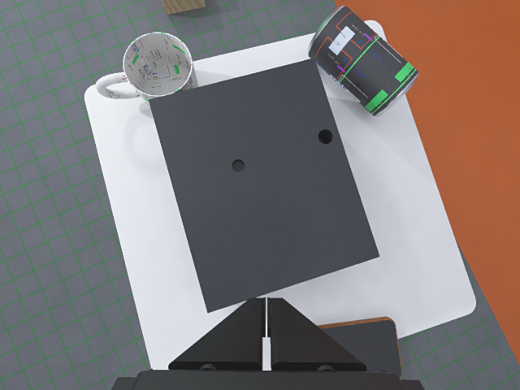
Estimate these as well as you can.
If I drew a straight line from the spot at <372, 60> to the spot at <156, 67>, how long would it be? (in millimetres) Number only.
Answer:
256
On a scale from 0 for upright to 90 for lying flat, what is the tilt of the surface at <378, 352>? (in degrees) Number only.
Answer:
90
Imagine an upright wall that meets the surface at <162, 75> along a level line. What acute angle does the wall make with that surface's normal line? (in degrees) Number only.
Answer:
0
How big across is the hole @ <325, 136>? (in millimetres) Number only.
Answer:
16
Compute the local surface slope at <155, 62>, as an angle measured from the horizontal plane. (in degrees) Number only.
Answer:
87
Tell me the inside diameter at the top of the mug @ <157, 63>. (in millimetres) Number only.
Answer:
69
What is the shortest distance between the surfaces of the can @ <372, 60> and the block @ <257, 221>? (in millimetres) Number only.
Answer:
30
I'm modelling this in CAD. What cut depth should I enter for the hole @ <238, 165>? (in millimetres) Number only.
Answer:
9
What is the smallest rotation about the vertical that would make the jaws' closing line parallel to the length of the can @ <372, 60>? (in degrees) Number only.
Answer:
43
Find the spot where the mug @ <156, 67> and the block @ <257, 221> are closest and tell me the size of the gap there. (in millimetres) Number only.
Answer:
6
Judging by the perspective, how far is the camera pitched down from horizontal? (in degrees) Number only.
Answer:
83
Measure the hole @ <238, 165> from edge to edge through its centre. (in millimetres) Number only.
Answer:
13
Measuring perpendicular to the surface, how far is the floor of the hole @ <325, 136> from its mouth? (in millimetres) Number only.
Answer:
26
